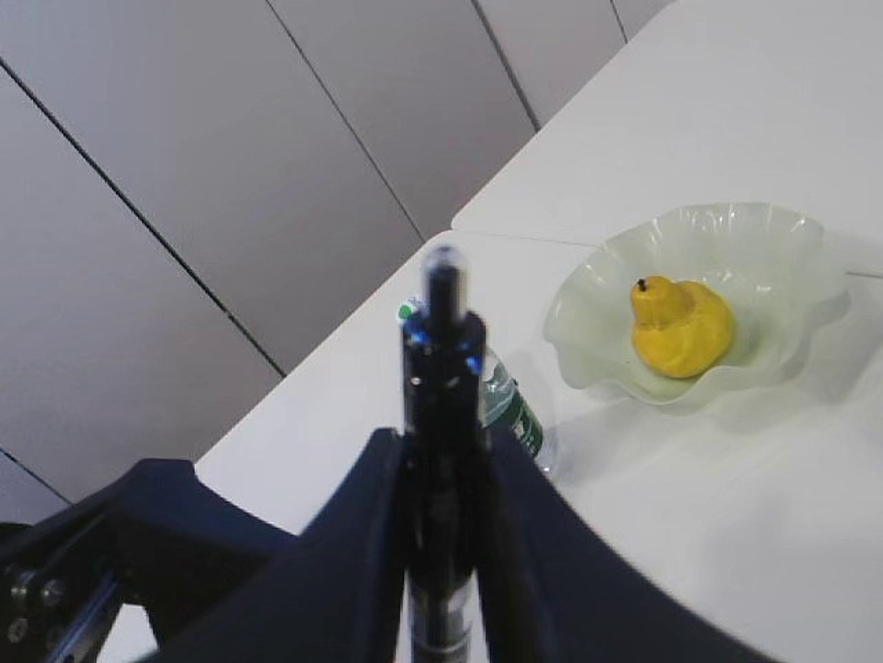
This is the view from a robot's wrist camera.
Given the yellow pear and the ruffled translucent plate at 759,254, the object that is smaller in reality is the yellow pear.
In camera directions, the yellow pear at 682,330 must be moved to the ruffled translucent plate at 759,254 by 8.4 centimeters to the right, 5.9 centimeters up and 6.1 centimeters forward.
